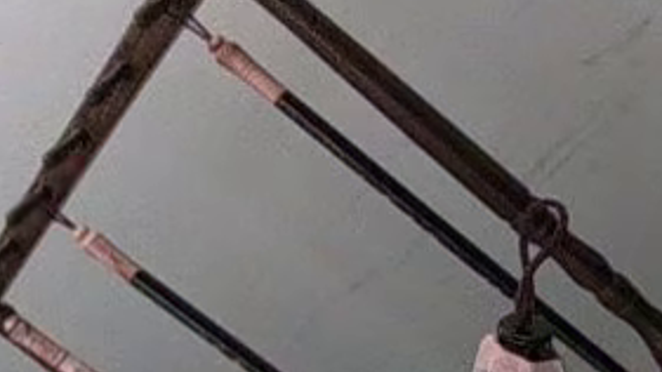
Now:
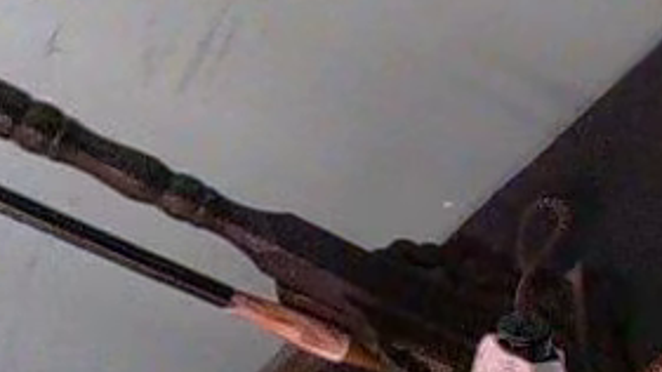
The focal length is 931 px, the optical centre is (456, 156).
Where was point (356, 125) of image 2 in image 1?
[647, 256]
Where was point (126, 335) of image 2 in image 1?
out of view
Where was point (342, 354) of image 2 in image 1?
out of view
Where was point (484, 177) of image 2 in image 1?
out of view
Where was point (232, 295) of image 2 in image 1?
out of view
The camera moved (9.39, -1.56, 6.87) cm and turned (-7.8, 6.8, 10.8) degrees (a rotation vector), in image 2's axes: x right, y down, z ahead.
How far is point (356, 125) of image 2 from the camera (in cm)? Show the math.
In image 1: (647, 256)
Lens distortion: small
With the camera's turn undone = (647, 256) rotated by (7.8, -6.8, -10.8) degrees = (537, 102)
Disparity in x = 537 - 356 = 181 px
Pixels from centre = 537 - 456 = 81 px
Depth = (focal length * move right - pixels from centre * move ahead) / disparity = (931 * 9.39 - 81 * 6.87) / 181 = (8742.09 - 556.47) / 181 = 8185.62 / 181 = 45.2 cm
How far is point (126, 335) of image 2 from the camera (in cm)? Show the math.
In image 1: out of view, so can't triangulate
Estimated depth: about 58.8 cm
